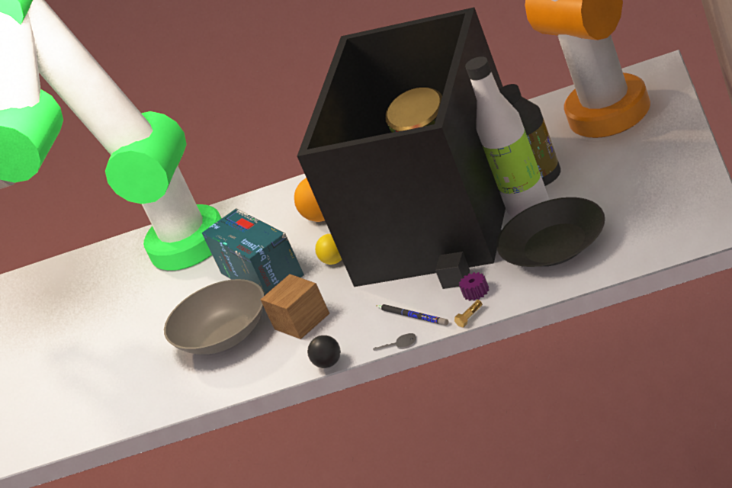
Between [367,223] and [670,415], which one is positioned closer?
[367,223]

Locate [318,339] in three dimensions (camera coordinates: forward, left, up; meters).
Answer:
(2.491, 0.061, -0.122)

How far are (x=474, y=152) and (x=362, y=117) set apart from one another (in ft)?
0.78

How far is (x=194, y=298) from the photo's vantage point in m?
2.69

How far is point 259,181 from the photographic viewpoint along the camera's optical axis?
4392 millimetres

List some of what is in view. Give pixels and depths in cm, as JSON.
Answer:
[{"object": "ball", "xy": [323, 351], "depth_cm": 248.2}, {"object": "cube", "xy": [451, 269], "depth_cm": 253.9}]

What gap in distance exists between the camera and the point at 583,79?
2703mm

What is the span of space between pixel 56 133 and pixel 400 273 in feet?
1.66

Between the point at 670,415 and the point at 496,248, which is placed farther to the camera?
the point at 670,415

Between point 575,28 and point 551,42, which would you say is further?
point 551,42

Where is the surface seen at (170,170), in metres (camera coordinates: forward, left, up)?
(2.754, 0.276, 0.104)

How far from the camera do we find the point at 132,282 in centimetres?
284.8

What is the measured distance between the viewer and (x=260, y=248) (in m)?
2.65

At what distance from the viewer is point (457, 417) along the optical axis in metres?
3.47

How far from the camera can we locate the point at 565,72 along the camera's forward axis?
14.160ft

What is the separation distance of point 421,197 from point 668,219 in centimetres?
32.0

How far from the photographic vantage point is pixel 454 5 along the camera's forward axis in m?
4.76

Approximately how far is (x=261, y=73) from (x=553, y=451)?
1796mm
